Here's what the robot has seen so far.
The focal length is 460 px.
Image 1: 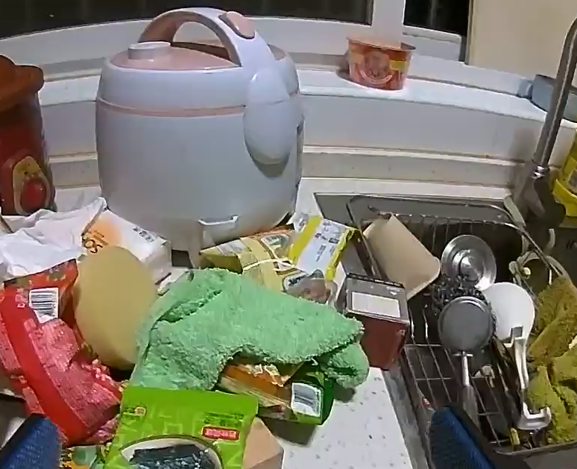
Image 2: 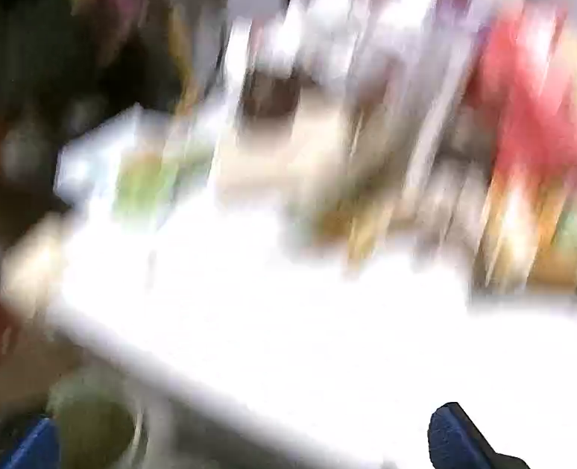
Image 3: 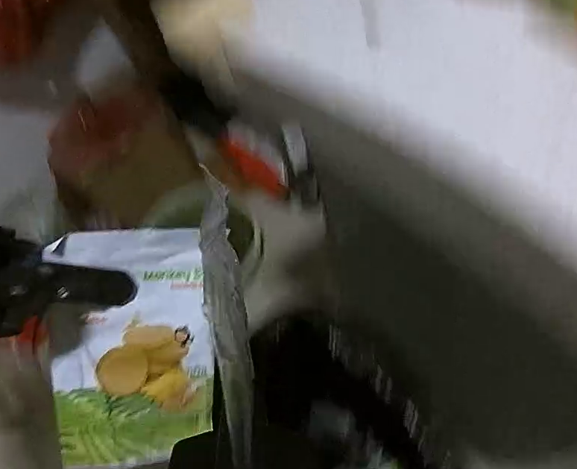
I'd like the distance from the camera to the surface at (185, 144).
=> It's roughly 109.3cm from the lens.
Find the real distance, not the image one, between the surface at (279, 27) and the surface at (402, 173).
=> It's about 8.8cm.
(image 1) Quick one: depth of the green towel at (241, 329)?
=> About 26.5cm from the camera.
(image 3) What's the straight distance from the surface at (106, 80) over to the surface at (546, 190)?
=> Looks like 116.2cm.
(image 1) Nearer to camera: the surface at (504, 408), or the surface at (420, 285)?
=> The surface at (504, 408) is closer to the camera.
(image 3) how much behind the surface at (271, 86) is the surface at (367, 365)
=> Around 29.6cm, I think.
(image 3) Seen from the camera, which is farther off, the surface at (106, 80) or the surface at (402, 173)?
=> the surface at (106, 80)
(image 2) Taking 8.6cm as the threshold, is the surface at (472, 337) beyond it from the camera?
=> Yes
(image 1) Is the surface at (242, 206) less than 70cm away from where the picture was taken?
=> Yes
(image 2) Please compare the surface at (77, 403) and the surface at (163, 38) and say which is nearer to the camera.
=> The surface at (163, 38) sits closer.
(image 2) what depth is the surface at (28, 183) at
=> I'd say 71.8cm.
